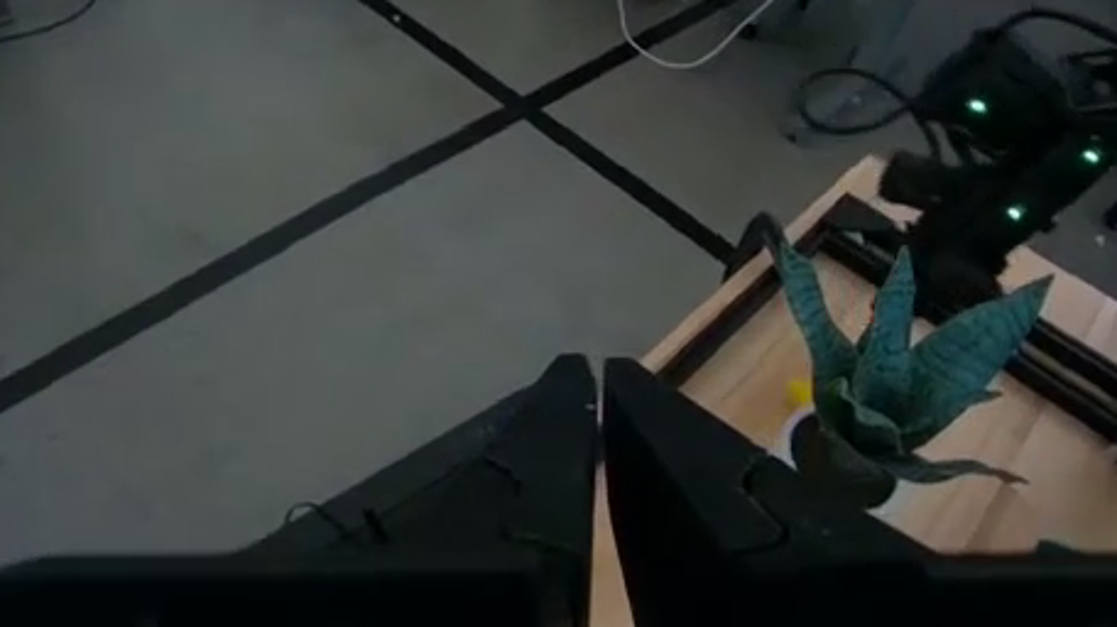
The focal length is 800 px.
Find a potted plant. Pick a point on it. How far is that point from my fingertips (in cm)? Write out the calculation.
Where the fingertips would meet: at (600, 401), depth ~ 11.0 cm
Potted plant: at (895, 390), depth ~ 52.4 cm
Forward = object depth - fingertip depth = 52.4 - 11.0 = 41.4 cm
Right of the fingertips ~ 23.4 cm
Down from the fingertips ~ 6.6 cm
Total distance = sqrt(forward**2 + right**2 + down**2) = sqrt(41.4**2 + 23.4**2 + 6.6**2) = 48.0 cm
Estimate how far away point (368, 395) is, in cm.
161.9
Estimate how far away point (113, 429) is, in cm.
149.5
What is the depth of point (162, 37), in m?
2.336
